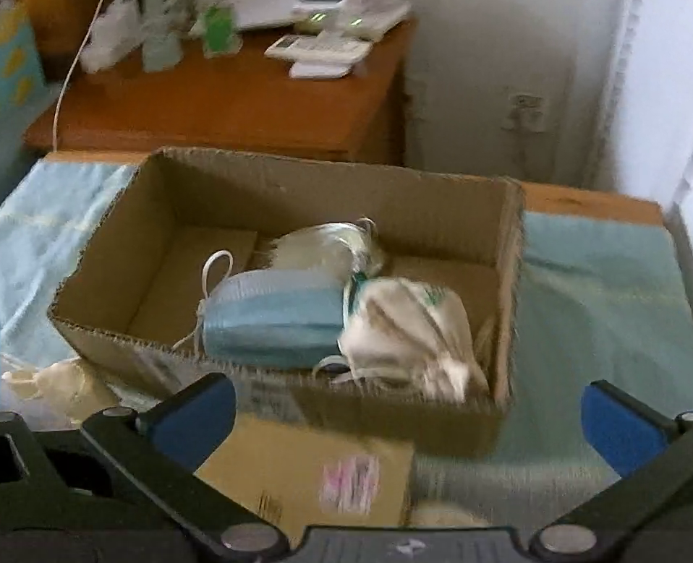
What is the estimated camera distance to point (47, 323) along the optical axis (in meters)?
0.338

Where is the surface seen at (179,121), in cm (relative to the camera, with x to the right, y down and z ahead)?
(-20.3, -18.8, 60.7)

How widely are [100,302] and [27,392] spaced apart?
0.068m

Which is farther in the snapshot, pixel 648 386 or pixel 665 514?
pixel 648 386

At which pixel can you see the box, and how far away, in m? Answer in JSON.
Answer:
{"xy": [299, 391], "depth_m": 0.223}

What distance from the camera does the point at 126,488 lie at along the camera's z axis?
0.244ft

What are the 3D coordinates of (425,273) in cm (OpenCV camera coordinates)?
(4.8, -0.5, 32.6)

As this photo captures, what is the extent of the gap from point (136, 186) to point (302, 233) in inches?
4.31

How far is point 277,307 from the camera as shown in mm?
284

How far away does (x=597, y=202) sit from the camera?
0.371m

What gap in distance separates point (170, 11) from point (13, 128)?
0.302 m

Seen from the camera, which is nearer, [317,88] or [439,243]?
[439,243]

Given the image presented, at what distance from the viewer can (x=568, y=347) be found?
0.286m

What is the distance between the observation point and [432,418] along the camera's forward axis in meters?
0.215

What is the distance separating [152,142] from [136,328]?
353mm

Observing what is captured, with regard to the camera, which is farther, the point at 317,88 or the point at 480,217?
the point at 317,88

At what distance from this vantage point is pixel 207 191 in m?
0.342

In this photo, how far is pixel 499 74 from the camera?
86.1 centimetres
